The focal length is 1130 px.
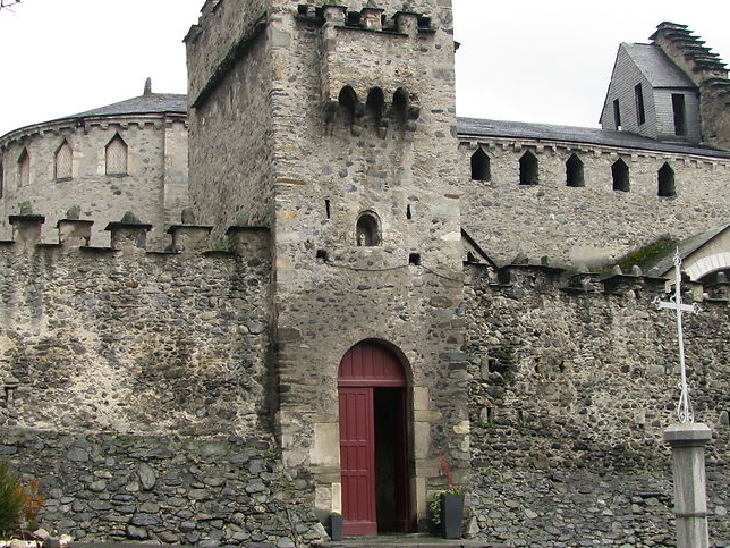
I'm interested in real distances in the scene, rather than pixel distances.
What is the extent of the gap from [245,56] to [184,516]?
9347 millimetres

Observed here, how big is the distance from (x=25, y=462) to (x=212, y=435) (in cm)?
323

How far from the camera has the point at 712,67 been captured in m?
40.9

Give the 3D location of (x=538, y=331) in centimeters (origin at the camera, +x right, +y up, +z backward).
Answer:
(362, -120, -2350)

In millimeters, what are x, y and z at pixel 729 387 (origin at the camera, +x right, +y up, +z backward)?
(8349, -2596, -25823)

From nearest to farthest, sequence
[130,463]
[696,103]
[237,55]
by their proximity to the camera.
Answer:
[130,463]
[237,55]
[696,103]

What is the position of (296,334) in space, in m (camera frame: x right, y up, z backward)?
(-1.24, -1.09, -20.58)

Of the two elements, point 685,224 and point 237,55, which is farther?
point 685,224

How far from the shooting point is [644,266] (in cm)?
3287

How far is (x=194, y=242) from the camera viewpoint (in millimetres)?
20961

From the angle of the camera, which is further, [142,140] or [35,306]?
[142,140]

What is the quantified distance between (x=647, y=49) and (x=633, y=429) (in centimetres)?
2345

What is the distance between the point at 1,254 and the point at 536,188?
1919 cm

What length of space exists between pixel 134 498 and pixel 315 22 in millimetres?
9401

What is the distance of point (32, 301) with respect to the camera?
1965cm

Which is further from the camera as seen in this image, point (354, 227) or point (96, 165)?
point (96, 165)

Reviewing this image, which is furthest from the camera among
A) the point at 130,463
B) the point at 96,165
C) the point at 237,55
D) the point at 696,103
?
the point at 696,103

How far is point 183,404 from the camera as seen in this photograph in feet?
66.5

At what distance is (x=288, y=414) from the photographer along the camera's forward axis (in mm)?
20262

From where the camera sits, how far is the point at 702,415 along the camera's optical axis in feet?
83.2

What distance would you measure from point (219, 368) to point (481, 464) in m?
5.53

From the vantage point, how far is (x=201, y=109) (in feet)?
85.5

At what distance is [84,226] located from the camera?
2044 cm
